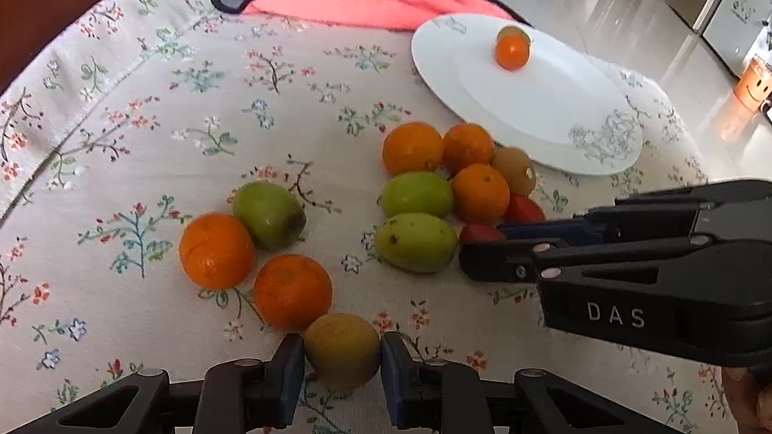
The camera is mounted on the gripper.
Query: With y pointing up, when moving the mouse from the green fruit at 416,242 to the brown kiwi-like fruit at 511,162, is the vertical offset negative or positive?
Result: Positive
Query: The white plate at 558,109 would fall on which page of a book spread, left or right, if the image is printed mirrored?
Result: Left
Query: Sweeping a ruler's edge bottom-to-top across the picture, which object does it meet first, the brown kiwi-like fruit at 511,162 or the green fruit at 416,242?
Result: The green fruit
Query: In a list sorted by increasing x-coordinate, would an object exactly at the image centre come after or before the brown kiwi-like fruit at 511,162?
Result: Before
